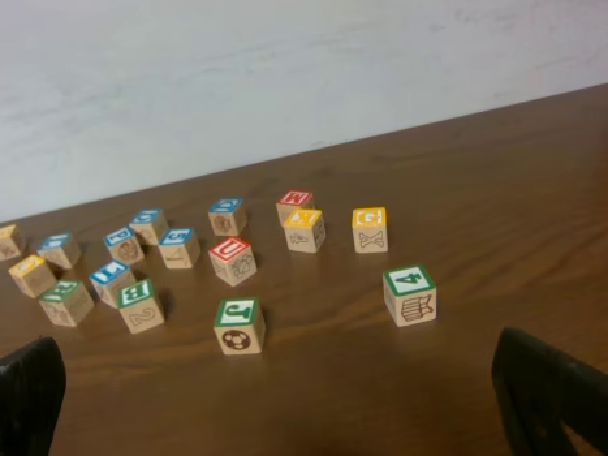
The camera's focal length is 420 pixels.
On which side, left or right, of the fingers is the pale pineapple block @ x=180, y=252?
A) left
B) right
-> A
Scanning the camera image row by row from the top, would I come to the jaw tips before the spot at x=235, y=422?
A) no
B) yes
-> B
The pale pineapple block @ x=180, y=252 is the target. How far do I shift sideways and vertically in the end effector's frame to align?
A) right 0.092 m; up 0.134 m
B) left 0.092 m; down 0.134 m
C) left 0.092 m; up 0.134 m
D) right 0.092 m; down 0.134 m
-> B
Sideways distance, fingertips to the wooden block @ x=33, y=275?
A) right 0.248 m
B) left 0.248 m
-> B
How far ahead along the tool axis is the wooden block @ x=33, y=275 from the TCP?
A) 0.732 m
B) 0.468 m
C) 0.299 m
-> C
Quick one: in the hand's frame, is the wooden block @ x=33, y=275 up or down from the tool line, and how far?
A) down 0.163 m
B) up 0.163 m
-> A
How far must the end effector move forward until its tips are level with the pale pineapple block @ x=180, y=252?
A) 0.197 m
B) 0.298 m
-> B
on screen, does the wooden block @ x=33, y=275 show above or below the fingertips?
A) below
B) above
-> B
